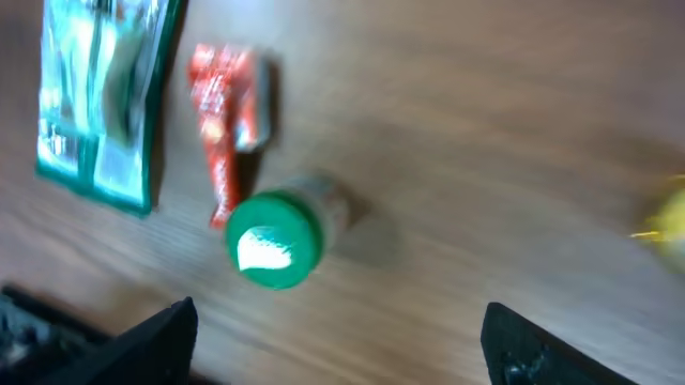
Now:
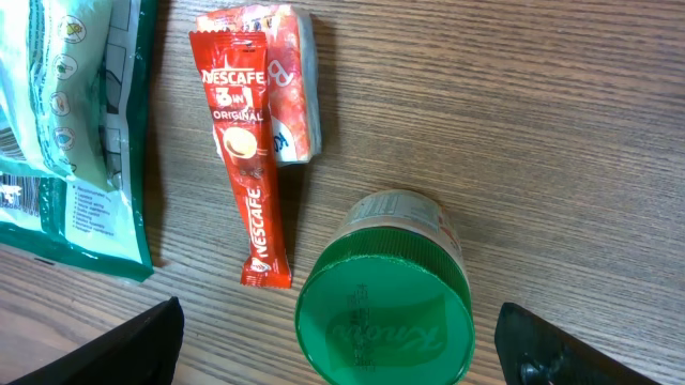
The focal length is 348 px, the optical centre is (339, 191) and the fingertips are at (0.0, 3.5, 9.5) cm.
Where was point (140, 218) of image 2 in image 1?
[146, 172]
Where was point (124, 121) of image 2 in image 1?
[143, 106]
